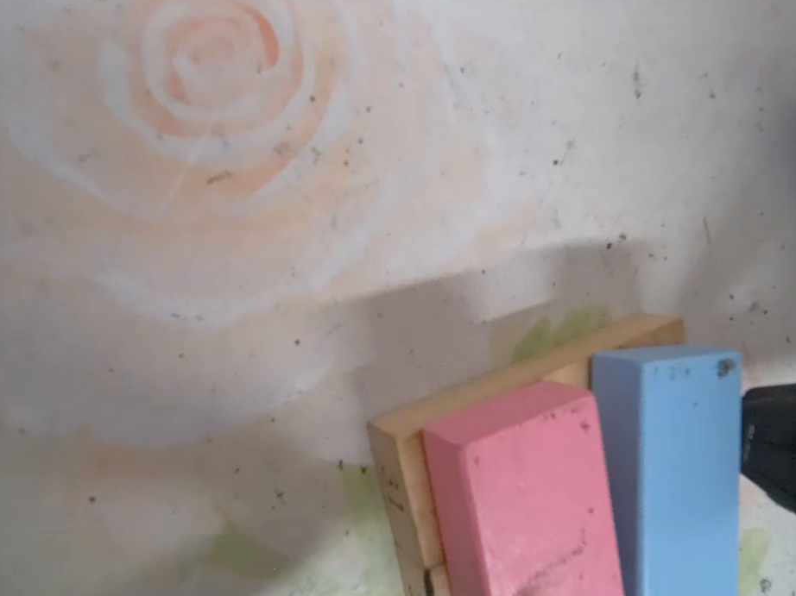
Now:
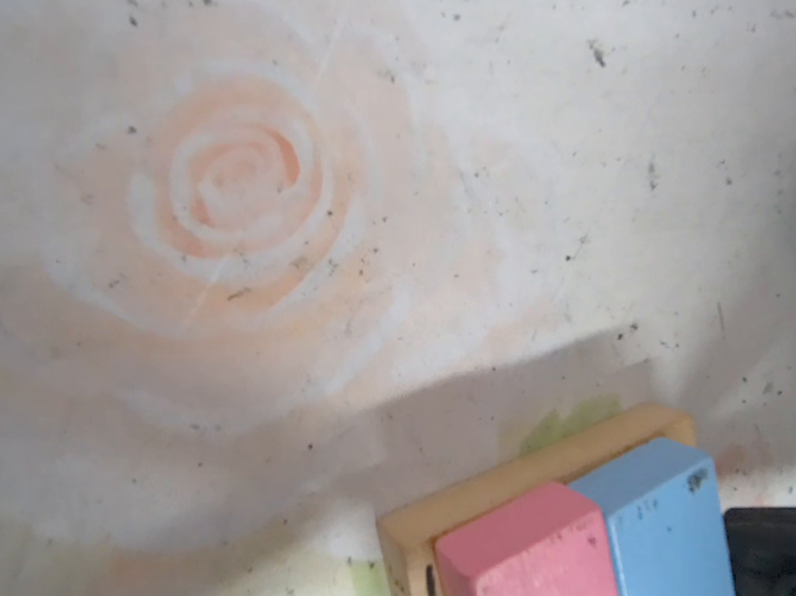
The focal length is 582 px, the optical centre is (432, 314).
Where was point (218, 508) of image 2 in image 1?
[202, 403]
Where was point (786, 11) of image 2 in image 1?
out of view
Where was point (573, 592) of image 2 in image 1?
[573, 474]
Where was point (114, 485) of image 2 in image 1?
[89, 373]
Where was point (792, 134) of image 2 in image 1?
[772, 53]
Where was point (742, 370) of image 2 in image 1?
[728, 287]
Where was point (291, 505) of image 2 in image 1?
[278, 404]
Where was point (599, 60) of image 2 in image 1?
out of view
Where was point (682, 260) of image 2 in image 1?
[668, 172]
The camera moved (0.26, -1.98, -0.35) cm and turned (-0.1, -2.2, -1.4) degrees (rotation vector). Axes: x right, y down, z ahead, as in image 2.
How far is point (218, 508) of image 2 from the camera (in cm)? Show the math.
In image 1: (202, 403)
Lens distortion: small, but non-square pixels can throw off triangulation
Depth: about 10.7 cm
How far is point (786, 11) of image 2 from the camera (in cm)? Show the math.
In image 1: out of view, so can't triangulate
Depth: about 16.2 cm
